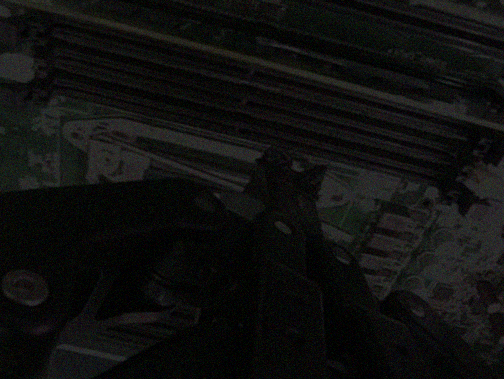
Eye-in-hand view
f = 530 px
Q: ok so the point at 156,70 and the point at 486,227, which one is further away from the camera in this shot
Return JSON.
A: {"result": "point at 486,227"}
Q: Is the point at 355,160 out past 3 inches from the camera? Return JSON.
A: {"result": true}
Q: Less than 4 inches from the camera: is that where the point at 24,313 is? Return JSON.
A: {"result": true}
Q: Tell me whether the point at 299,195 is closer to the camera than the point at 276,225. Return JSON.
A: {"result": false}
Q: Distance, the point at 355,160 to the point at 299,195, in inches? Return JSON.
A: {"result_in": 1.6}
